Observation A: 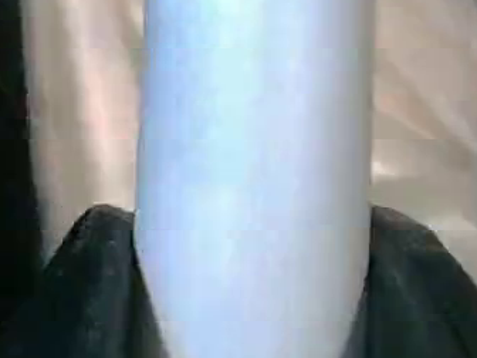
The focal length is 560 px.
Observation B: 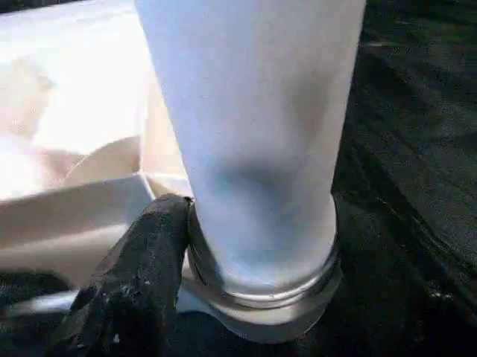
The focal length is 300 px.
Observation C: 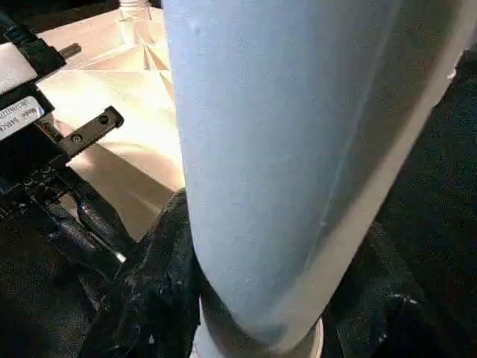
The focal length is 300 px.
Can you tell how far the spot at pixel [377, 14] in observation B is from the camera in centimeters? Approx. 28.0 cm.
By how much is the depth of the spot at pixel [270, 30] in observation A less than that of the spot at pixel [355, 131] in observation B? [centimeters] 9.6 cm.
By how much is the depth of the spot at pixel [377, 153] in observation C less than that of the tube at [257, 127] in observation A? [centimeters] 3.2 cm.
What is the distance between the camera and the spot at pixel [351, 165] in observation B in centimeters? Approx. 15.9 cm.
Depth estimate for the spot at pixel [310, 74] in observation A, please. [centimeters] Approx. 8.2 cm.
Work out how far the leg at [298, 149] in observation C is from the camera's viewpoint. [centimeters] Approx. 4.8 cm.
